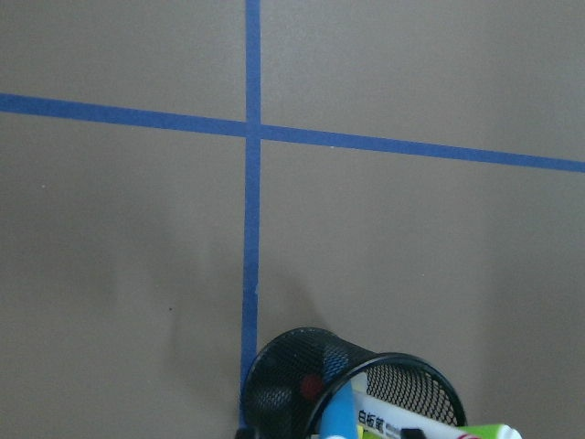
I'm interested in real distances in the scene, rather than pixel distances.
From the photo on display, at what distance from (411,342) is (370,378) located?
54mm

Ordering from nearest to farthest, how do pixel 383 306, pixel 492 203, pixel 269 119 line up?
pixel 269 119 → pixel 383 306 → pixel 492 203

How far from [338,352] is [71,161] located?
180 mm

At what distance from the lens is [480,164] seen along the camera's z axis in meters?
0.344

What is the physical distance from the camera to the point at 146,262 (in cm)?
24.5

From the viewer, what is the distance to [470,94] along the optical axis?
34.4 cm

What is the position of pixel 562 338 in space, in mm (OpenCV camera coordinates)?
(234, 105, 364)

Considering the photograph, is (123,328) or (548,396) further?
(548,396)

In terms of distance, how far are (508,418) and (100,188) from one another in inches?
13.64

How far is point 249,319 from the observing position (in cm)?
26.5

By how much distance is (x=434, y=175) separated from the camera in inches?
12.83

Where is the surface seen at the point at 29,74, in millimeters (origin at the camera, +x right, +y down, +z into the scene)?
(-144, -78, 230)

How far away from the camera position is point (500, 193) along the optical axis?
13.76 inches

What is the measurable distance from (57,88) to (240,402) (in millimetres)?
212

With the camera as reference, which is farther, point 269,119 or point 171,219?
point 269,119

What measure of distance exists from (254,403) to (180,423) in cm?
4.6

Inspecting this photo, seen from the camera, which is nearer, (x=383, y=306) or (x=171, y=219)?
(x=171, y=219)

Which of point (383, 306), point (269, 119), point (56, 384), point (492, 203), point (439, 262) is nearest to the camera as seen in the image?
point (56, 384)

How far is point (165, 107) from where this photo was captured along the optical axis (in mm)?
255

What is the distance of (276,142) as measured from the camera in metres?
0.280

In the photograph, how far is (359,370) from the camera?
200mm

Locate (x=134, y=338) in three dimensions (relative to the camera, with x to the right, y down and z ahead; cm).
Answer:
(-9.0, 6.9, 24.0)

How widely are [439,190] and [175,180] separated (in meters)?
0.198
